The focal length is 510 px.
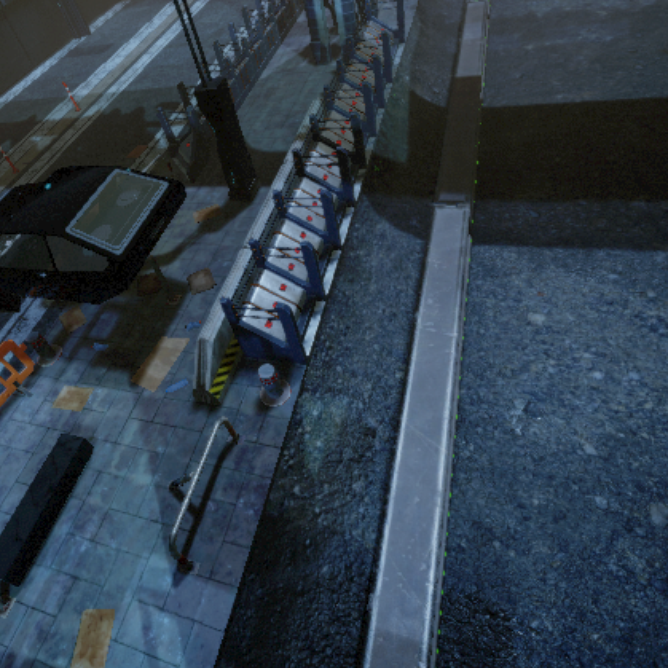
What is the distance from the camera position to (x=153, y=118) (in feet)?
44.2

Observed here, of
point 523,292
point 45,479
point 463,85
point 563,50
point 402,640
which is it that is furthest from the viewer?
point 563,50

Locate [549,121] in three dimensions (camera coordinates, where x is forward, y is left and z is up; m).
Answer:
(12.20, -4.99, 5.04)

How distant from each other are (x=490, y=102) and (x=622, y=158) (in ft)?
12.0

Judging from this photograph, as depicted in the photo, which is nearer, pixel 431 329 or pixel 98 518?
pixel 98 518

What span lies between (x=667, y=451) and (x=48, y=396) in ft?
29.2

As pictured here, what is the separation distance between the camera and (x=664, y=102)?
11960mm

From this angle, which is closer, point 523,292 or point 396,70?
point 523,292

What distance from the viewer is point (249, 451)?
6920mm

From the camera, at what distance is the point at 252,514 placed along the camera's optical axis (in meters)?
6.43

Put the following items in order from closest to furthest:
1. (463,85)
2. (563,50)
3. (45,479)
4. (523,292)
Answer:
1. (45,479)
2. (523,292)
3. (463,85)
4. (563,50)

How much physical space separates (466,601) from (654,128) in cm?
1043

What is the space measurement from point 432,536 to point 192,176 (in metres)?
8.60

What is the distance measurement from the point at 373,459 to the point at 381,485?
36cm

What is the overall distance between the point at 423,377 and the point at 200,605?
406 centimetres

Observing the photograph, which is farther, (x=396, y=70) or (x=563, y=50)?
(x=563, y=50)

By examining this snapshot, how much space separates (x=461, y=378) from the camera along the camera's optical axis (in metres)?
8.43

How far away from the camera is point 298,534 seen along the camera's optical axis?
6799mm

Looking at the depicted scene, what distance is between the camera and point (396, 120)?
12.1 meters

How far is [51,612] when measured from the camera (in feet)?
19.7

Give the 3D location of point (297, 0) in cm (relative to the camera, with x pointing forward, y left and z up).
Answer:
(1610, 125, 1134)

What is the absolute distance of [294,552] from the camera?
668 centimetres

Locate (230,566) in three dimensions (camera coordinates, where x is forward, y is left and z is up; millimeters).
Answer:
(6097, 1231, -2628)
